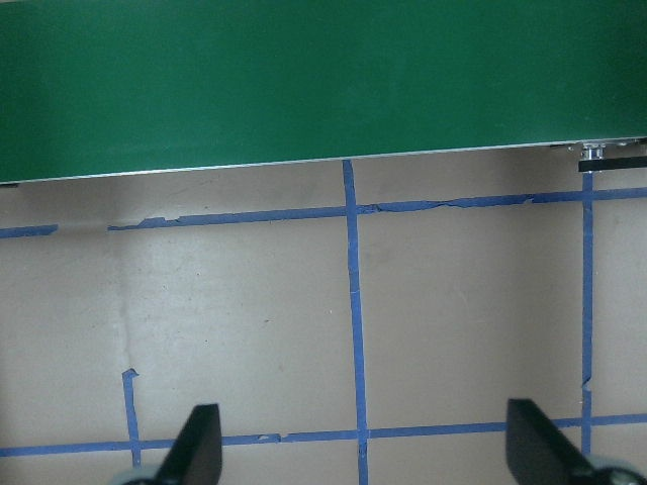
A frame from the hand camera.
camera depth of pixel <566, 260>:
47.7 cm.
closer to camera (pixel <384, 108> vs pixel <83, 451>):
Pixel <384, 108>.
lens-to-pixel <304, 269> distance:
48.1 cm.
pixel <271, 302> z-depth:
48.5 cm.
pixel <469, 465> camera depth:
50.2 cm.
camera range to pixel <458, 423>:
49.7 cm.
line length pixel <384, 108> to pixel <83, 451>:
47.4 cm.
